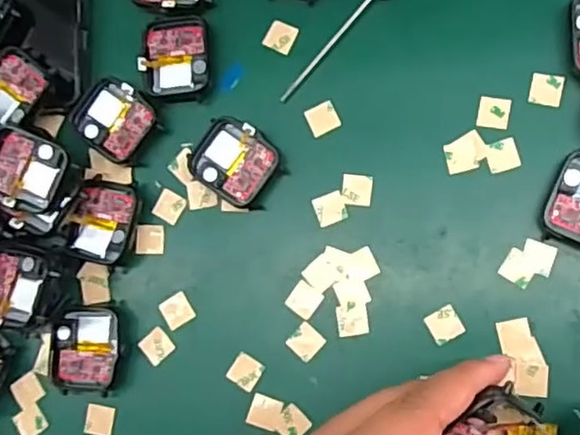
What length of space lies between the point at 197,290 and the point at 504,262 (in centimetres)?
15.9

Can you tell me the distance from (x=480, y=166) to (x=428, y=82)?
2.07 inches

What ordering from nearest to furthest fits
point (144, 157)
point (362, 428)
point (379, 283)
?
point (362, 428)
point (379, 283)
point (144, 157)

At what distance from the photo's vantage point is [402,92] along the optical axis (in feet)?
1.057

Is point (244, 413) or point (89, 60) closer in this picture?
point (244, 413)

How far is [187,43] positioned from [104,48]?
0.052 meters

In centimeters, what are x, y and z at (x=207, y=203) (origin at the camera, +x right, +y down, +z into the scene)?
(-4.3, -0.7, 33.8)

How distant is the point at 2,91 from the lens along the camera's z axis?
352 millimetres

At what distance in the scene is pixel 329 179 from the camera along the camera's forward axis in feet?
1.057

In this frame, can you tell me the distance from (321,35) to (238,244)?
4.69 inches

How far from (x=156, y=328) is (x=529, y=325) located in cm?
19.1

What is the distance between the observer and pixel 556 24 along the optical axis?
0.999ft

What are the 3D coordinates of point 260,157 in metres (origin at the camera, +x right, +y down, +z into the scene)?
(-0.014, -0.031, 0.325)

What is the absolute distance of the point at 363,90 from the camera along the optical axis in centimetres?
32.6

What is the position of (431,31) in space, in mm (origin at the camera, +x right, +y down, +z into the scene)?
(74, -97, 321)

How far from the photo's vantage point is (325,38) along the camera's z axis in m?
0.334

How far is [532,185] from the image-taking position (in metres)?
0.298

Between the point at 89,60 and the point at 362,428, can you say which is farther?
the point at 89,60

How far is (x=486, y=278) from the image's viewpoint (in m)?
0.296

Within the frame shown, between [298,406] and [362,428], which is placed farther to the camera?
[298,406]

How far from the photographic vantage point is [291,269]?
0.320m

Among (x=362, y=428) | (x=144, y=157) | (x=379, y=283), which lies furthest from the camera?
(x=144, y=157)

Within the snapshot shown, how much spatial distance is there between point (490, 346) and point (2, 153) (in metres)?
0.264
